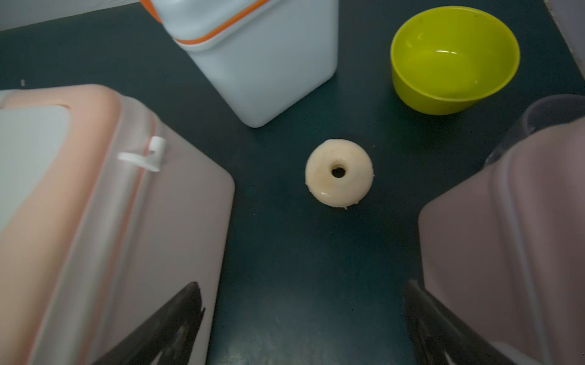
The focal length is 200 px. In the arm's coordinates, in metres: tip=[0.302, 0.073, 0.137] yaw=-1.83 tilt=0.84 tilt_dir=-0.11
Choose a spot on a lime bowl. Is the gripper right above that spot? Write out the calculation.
Lime bowl: pixel (452, 60)
Spot straight below the gripper: (318, 278)
Gap right in the picture ≈ 0.168 m
Gap up in the picture ≈ 0.228 m
Picture right, in the arm's axes = (cos(yaw), sin(yaw)) = (cos(-1.83), sin(-1.83)) = (-0.256, -0.967)
Picture up, in the arm's axes = (-sin(yaw), cos(yaw)) = (0.967, -0.256)
Move = gap right × picture right + gap up × picture up = 0.168 × (-0.256, -0.967) + 0.228 × (0.967, -0.256) = (0.177, -0.221) m
Target = tip + move = (0.302, 0.073) + (0.177, -0.221) = (0.479, -0.148) m
Length of the move = √(0.177² + (-0.221)²) = 0.283 m
Lined up (within 0.02 m)? 0.283 ≥ 0.02, so no
